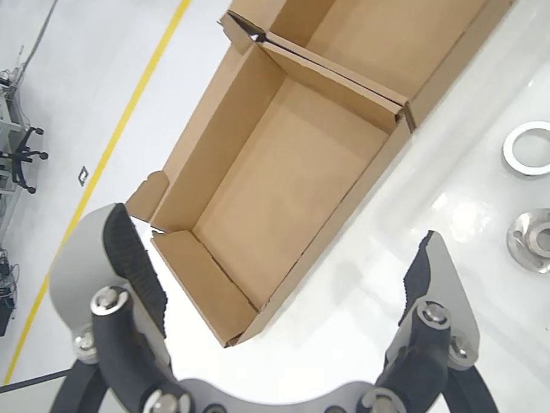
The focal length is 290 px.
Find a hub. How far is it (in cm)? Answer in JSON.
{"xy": [546, 241], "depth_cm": 23.1}
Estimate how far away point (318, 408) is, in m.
0.06
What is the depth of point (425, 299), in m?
0.09
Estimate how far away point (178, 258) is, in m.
0.42
